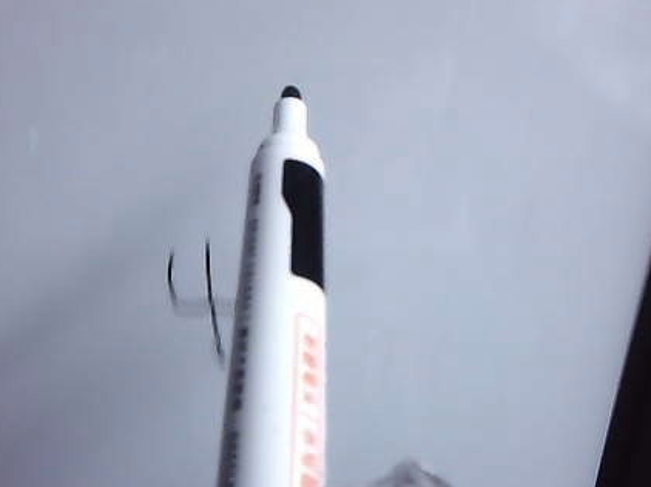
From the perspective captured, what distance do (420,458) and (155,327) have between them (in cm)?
22.1

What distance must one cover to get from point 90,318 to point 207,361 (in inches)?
3.64

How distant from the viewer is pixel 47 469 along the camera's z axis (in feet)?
1.97

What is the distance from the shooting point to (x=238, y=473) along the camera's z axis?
9.0 cm

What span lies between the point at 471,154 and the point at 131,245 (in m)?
0.24

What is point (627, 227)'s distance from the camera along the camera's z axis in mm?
431

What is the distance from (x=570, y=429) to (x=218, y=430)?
0.26 metres

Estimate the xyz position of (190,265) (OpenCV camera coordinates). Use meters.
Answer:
(-0.094, 0.016, 0.492)

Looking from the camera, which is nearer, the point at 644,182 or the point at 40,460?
the point at 644,182

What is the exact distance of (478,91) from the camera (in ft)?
1.35

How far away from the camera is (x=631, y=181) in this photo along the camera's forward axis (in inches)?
16.48

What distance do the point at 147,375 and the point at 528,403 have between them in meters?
0.28

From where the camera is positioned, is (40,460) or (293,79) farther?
(40,460)

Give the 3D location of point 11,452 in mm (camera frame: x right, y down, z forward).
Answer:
(-262, 175, 597)

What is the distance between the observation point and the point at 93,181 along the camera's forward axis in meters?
0.48

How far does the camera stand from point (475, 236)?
1.474 ft

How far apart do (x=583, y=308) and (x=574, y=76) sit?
0.504 ft

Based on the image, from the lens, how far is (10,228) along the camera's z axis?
0.51m

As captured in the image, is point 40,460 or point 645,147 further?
point 40,460

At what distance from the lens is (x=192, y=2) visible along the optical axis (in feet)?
1.37

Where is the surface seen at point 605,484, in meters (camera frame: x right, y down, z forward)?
(0.205, 0.176, 0.511)
